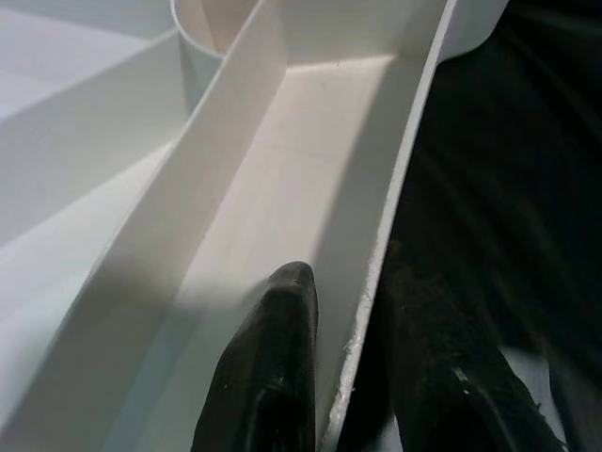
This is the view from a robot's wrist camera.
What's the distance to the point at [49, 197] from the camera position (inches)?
~6.4 in
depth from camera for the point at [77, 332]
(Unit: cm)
~10.0 cm
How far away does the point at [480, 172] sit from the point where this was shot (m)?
~0.135 m
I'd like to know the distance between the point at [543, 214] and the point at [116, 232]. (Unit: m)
~0.138 m
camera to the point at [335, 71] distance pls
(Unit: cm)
~18.1 cm
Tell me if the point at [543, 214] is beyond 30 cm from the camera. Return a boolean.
false
